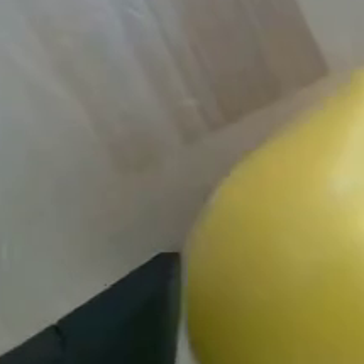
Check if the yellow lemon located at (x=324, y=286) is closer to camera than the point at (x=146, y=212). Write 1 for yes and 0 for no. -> 1
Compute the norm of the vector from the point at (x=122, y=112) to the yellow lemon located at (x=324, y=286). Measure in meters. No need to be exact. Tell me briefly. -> About 0.05 metres.
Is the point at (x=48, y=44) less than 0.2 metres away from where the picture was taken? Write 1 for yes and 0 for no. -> 1
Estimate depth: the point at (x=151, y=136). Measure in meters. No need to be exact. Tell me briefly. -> It's roughly 0.11 metres from the lens.
